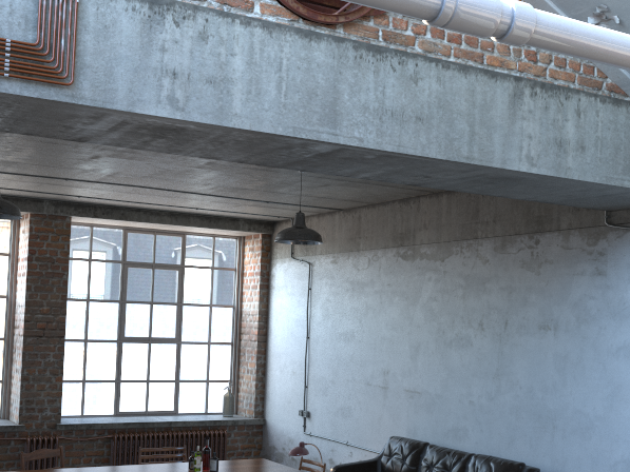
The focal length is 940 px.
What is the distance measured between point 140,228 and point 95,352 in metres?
1.99

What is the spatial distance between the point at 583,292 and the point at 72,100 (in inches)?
208

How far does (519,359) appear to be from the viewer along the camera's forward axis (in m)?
9.28

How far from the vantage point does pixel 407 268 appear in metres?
11.2

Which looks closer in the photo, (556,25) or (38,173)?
(556,25)

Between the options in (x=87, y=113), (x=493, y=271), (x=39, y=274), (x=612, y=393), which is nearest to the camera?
(x=87, y=113)

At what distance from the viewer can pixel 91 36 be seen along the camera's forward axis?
5131 mm

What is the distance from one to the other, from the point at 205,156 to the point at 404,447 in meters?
5.14

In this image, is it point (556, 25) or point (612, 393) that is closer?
point (556, 25)

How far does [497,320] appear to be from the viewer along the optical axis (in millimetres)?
9640

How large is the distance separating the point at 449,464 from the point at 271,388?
516 cm

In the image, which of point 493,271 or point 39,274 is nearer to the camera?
point 493,271

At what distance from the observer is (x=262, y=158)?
6.45m

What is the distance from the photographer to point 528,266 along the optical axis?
366 inches

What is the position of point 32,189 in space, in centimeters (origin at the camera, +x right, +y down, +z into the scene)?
(-354, -58, 1212)

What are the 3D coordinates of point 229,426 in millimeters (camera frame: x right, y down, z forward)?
(-1293, 2894, 14237)

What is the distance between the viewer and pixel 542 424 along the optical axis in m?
8.89

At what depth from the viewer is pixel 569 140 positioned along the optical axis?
264 inches

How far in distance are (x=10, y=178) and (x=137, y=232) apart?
11.4 ft

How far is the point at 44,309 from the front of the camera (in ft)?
43.0

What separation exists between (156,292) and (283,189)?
433 centimetres

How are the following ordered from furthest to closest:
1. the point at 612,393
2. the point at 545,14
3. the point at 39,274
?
1. the point at 39,274
2. the point at 612,393
3. the point at 545,14

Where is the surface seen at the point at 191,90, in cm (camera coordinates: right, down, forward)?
(-69, -82, 537)
